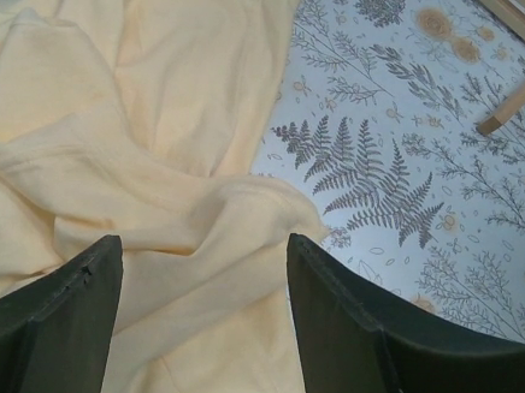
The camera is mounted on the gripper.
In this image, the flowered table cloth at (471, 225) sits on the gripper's right.
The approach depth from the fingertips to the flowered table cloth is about 5.9 inches.
